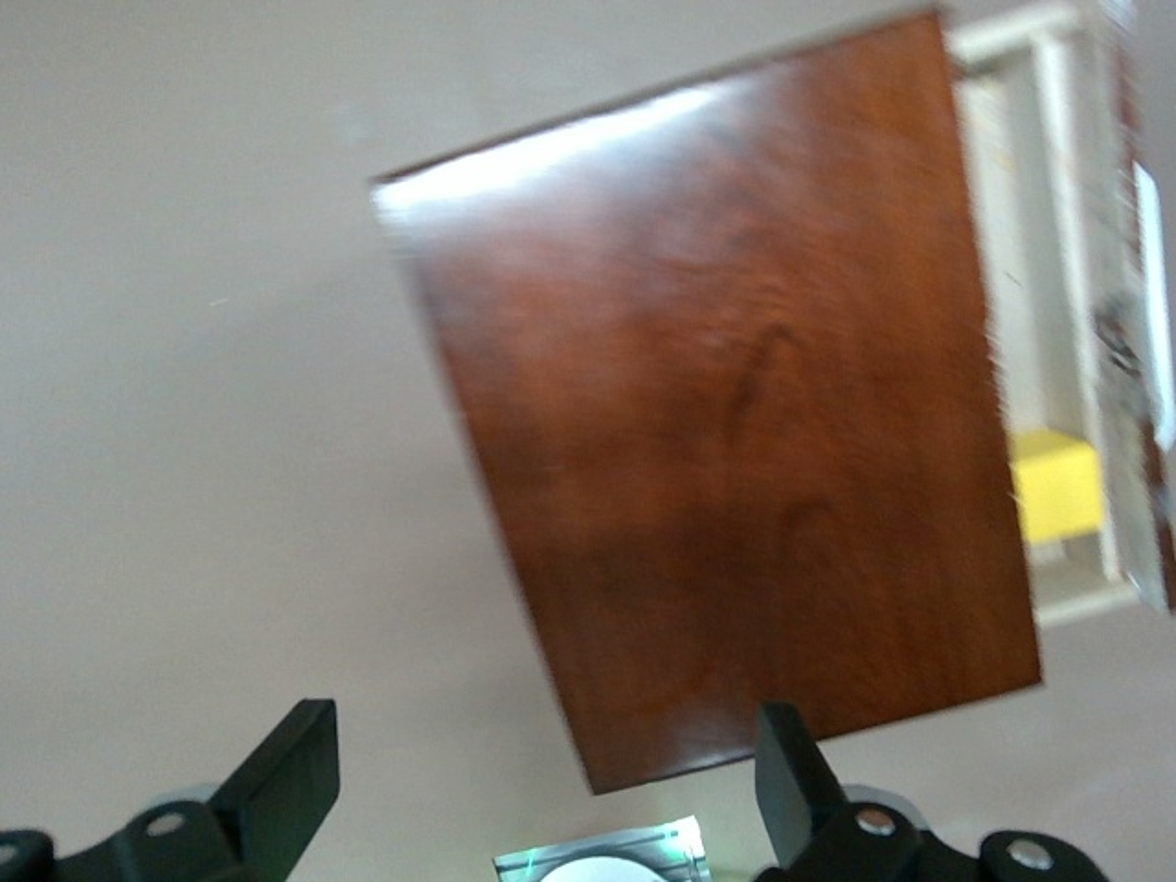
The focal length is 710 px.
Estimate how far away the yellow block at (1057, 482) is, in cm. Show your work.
Real size ~ 6.2 cm
Opposite edges: (1049, 430), (1066, 537)
Size in the image = sqrt((1066 - 1049)**2 + (537 - 430)**2) = 108 px
Distance = focal length * real size / size in the image = 710 * 6.2 / 108 = 40.8 cm
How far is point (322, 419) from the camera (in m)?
0.563
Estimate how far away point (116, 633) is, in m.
0.615
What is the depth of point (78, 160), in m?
0.513
